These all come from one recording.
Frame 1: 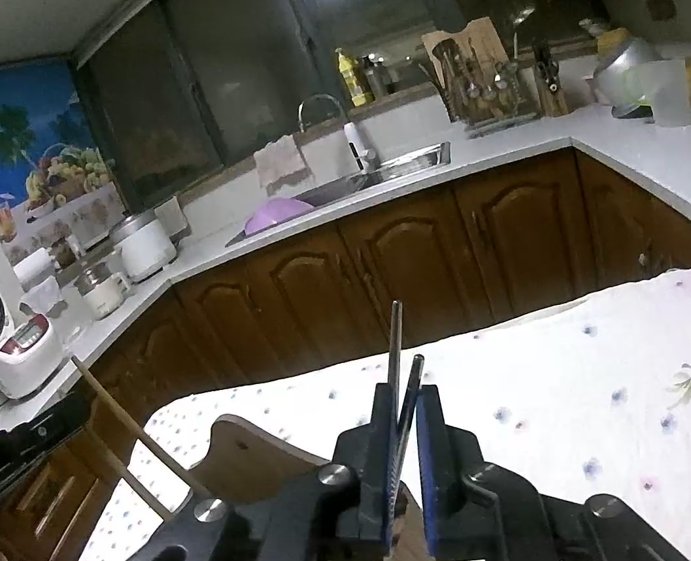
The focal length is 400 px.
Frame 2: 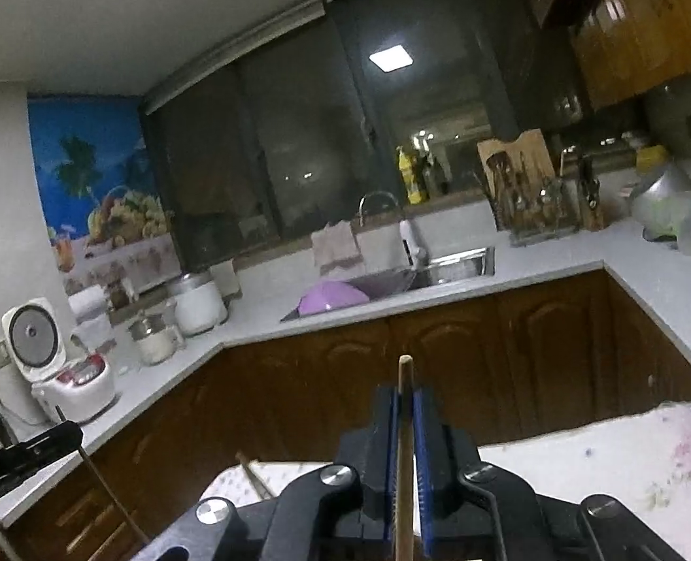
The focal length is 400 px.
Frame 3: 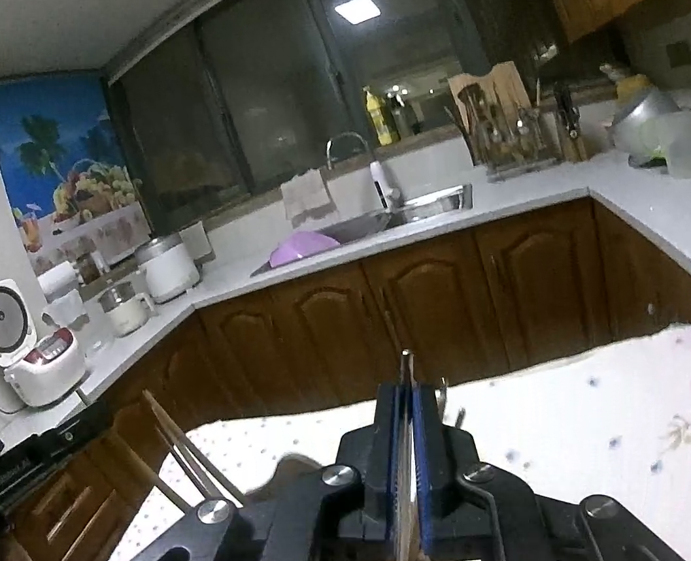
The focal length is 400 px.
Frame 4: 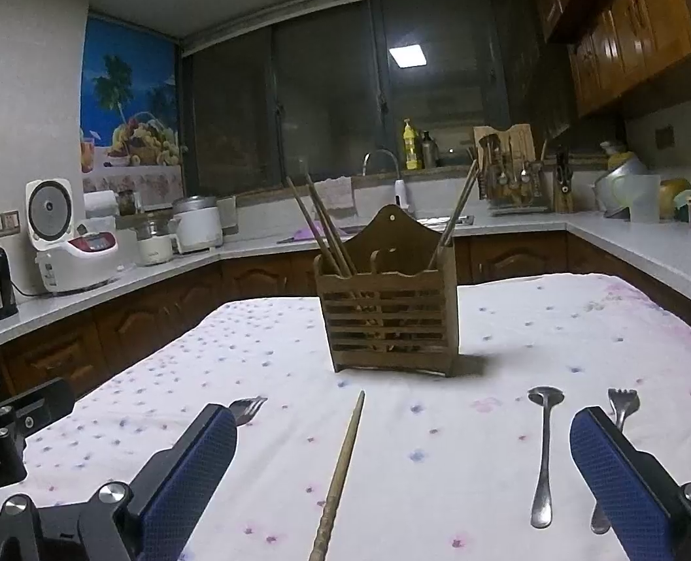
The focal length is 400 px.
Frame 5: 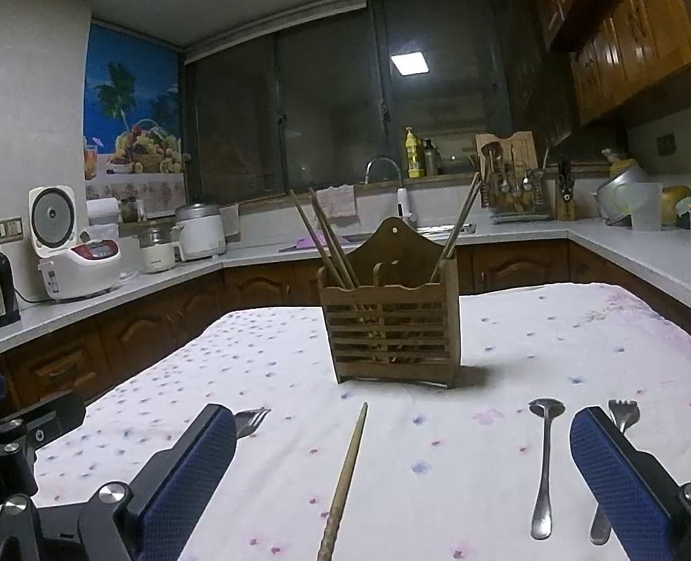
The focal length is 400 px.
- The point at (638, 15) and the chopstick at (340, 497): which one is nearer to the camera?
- The nearer one is the chopstick at (340, 497).
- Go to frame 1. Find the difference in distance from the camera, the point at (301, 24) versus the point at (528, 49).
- By about 436 mm.
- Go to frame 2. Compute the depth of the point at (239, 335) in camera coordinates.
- The depth is 1572 mm.
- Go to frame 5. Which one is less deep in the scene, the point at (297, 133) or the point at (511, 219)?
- The point at (511, 219) is closer to the camera.
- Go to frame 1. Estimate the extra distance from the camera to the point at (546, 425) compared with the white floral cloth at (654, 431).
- Roughly 66 mm farther from the camera.
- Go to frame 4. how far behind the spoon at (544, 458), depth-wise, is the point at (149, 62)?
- Approximately 1827 mm.
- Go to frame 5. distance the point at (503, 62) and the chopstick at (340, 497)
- Around 2222 mm, point to point.
